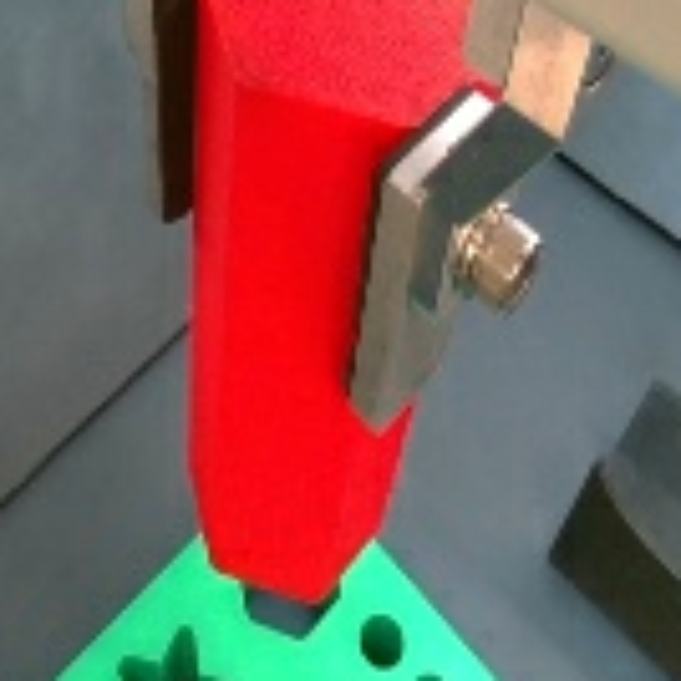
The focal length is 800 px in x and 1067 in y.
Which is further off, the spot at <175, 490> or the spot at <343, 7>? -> the spot at <175, 490>
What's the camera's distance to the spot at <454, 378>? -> ~53.4 cm
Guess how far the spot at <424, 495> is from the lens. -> ~48.5 cm
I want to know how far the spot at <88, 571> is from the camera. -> ~43.1 cm
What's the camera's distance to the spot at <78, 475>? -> ~46.3 cm
